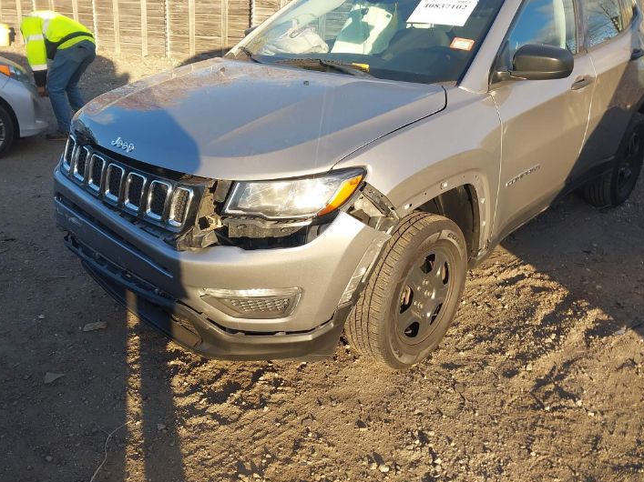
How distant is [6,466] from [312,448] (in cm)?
125

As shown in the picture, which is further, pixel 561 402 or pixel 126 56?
pixel 126 56

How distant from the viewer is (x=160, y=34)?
13455 mm

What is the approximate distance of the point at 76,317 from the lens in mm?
3460

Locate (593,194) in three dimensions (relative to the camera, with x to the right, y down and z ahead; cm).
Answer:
(221, -38, 502)

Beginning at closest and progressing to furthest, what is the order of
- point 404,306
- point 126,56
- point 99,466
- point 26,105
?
point 99,466 < point 404,306 < point 26,105 < point 126,56

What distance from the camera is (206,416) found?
2.77 meters

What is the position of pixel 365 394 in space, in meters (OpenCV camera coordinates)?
(0.21, 0.74, 2.95)

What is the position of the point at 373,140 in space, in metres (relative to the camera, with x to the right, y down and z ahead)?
(0.21, -0.41, 2.50)

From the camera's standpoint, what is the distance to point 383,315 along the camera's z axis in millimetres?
2686

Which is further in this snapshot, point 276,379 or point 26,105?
point 26,105

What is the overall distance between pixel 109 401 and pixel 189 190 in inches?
45.3

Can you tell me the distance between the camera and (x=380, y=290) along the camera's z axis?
2643 mm

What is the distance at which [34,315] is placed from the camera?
3.48 metres

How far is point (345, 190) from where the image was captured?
7.81ft

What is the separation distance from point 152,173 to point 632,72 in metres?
3.67

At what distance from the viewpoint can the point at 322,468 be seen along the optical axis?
2.53m

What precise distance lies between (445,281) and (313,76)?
1256 millimetres

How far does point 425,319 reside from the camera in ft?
10.1

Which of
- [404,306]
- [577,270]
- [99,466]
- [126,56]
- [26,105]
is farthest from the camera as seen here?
[126,56]

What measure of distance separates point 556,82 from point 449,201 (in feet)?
3.67

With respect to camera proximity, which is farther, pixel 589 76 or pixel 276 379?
pixel 589 76

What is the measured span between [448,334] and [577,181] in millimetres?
1560
